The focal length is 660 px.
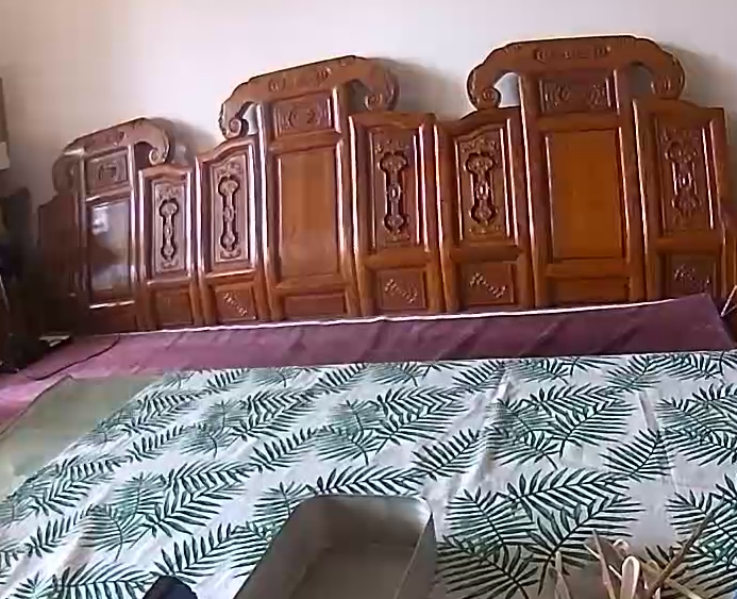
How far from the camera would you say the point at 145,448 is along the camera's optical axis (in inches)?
33.32

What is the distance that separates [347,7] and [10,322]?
4.477 feet

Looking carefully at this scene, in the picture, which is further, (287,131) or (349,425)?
(287,131)

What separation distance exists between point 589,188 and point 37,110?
6.135 ft

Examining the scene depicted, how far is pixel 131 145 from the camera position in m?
1.942

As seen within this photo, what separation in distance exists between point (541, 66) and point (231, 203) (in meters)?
0.914

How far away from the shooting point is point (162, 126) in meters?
1.917

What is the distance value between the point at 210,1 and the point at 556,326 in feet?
4.491

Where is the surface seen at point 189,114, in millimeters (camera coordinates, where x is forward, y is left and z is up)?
(1891, 548, 568)

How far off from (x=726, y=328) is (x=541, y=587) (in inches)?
37.71

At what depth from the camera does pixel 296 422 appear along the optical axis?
2.786ft

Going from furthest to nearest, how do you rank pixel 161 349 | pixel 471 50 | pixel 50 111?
1. pixel 50 111
2. pixel 161 349
3. pixel 471 50

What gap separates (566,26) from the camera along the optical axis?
1.487 m

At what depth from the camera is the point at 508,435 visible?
0.716m

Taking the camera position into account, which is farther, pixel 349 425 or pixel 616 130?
pixel 616 130

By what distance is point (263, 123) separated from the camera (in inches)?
69.99

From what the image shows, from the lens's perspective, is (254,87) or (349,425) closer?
(349,425)

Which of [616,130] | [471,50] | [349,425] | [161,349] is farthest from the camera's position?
[161,349]

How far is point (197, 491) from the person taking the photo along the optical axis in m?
0.710

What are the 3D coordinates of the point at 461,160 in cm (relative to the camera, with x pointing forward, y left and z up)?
(159.8, -22.1, 34.9)

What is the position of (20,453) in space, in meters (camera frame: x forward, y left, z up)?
(0.902, 0.551, -0.214)

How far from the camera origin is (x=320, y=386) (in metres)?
0.954

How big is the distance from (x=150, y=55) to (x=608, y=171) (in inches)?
55.23
